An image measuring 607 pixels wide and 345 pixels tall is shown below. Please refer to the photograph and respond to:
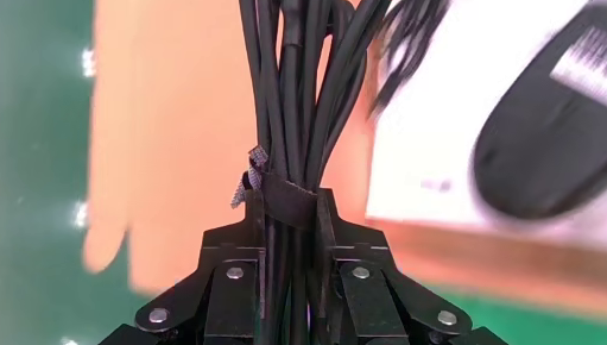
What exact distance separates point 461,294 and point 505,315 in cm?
2.4

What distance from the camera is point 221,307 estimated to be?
0.106 metres

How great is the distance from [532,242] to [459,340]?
18.0 centimetres

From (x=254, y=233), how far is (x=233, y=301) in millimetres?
36

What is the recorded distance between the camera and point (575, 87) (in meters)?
0.235

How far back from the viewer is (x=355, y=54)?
0.502 ft

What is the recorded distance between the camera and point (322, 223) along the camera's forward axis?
0.475 feet

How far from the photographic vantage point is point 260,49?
0.148m

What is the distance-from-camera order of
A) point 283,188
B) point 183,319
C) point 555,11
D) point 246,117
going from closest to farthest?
point 183,319 → point 283,188 → point 555,11 → point 246,117

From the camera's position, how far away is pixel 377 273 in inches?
4.86

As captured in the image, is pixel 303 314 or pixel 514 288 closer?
pixel 303 314

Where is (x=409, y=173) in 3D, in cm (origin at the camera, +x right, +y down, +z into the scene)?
(6.0, 0.1, 30.6)

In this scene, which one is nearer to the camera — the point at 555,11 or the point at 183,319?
the point at 183,319

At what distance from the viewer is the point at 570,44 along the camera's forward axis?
0.238 meters

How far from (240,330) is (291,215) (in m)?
0.056

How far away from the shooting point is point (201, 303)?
111 mm

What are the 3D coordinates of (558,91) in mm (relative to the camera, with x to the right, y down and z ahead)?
(112, -36, 240)

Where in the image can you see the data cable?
(291, 107)
